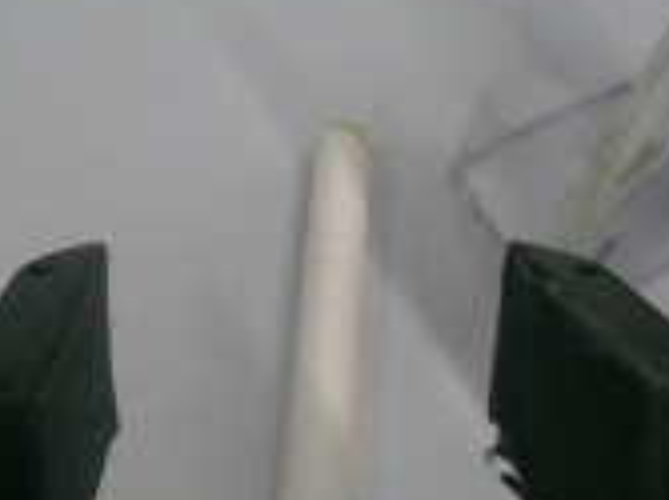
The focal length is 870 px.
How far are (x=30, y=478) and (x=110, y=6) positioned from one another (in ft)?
0.548

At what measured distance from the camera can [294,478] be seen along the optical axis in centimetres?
16.0

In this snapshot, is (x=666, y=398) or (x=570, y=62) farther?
(x=570, y=62)

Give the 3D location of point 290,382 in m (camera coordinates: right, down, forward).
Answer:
(-0.009, 0.026, 0.170)

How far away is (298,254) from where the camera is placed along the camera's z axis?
185mm

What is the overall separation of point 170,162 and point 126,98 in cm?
2.1

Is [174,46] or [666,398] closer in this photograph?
[666,398]

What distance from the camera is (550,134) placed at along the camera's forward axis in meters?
0.160

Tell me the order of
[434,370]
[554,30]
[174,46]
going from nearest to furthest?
[554,30] < [434,370] < [174,46]

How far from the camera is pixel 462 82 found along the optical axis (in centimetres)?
21.0

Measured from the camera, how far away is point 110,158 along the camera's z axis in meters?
0.193

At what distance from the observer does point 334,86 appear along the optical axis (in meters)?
0.206

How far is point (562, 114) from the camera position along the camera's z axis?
0.154 m

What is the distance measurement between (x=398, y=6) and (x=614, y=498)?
16.2 cm

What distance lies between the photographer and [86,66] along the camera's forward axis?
20.4cm

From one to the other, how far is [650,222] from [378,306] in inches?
2.23

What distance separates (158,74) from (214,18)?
0.85 inches

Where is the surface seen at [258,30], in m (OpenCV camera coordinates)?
(-0.019, -0.054, 0.213)

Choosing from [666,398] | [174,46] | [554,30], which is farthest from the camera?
[174,46]

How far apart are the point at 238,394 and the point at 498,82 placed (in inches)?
3.04

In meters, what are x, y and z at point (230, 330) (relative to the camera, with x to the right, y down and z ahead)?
(-0.022, 0.016, 0.176)

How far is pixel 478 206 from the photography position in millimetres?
193
